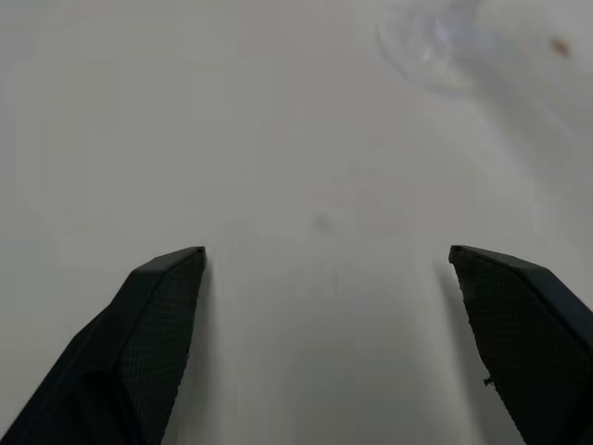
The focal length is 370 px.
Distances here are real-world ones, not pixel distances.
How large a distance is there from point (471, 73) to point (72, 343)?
0.207 m

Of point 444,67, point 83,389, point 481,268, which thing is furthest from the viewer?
point 444,67

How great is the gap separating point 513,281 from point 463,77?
0.490ft

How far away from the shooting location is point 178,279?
82mm

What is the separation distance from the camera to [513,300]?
74 millimetres

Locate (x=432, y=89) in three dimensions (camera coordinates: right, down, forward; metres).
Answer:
(0.071, -0.066, 0.181)

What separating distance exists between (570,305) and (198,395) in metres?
0.086

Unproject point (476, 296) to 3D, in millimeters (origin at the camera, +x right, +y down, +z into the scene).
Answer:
(46, 18, 89)

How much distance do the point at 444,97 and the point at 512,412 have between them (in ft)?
0.485

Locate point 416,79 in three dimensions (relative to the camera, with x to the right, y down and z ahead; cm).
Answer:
(6.3, -7.1, 18.2)

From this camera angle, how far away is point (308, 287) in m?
0.116

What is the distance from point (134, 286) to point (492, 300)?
7.6 centimetres

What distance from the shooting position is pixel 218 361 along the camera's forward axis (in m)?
0.102

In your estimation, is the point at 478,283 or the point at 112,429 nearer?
the point at 112,429

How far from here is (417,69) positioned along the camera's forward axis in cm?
18.6

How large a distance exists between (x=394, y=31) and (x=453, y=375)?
0.171 metres

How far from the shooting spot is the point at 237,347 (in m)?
0.105

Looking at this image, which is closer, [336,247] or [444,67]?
[336,247]

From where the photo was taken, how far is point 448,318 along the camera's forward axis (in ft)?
0.372

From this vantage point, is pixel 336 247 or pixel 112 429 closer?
pixel 112 429

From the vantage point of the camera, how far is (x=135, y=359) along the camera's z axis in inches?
2.43

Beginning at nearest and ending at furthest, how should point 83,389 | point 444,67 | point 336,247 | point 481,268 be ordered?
point 83,389 < point 481,268 < point 336,247 < point 444,67

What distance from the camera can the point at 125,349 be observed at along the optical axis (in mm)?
59
